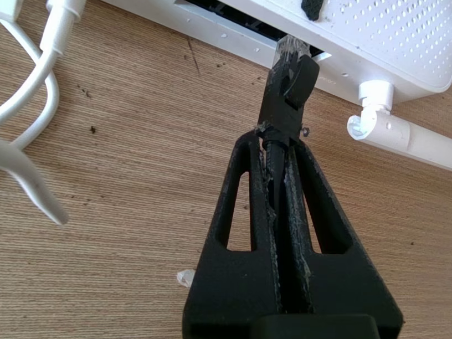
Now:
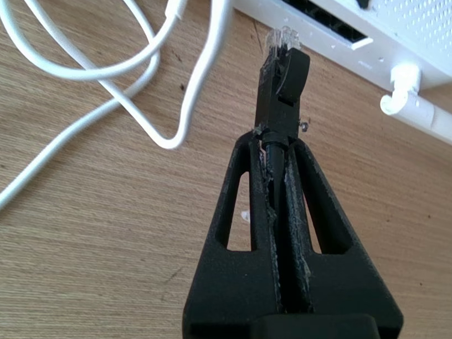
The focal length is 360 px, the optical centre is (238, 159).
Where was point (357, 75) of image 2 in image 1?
[322, 90]
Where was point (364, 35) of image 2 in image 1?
[319, 49]
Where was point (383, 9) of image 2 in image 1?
[340, 18]
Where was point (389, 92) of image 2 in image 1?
[359, 109]
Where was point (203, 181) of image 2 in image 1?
[124, 242]
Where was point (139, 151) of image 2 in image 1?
[34, 216]
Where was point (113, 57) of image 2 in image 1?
out of view
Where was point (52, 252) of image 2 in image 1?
out of view
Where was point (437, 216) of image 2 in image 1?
[422, 242]
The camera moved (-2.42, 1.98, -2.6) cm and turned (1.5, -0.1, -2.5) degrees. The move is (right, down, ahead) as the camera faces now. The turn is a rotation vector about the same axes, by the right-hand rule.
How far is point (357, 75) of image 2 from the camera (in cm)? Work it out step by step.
In image 1: (322, 90)
Lens distortion: small
With the camera's turn undone = (322, 90) rotated by (-1.5, 0.1, 2.5) degrees = (325, 103)
Parallax in x = 325 - 357 = -32 px
Pixels from centre = 325 - 238 = 87 px
Depth = (focal length * move right - pixels from centre * move ahead) / parallax = (360 * (-2.42) - 87 * (-2.6)) / (-32) = (-871.2 - (-226.2)) / (-32) = -645 / (-32) = 20.2 cm
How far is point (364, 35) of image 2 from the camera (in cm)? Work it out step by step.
In image 1: (319, 49)
Lens distortion: small
With the camera's turn undone = (319, 49) rotated by (-1.5, 0.1, 2.5) degrees = (324, 63)
Parallax in x = 324 - 364 = -40 px
Pixels from centre = 324 - 238 = 86 px
Depth = (focal length * move right - pixels from centre * move ahead) / parallax = (360 * (-2.42) - 86 * (-2.6)) / (-40) = (-871.2 - (-223.6)) / (-40) = -647.6 / (-40) = 16.2 cm
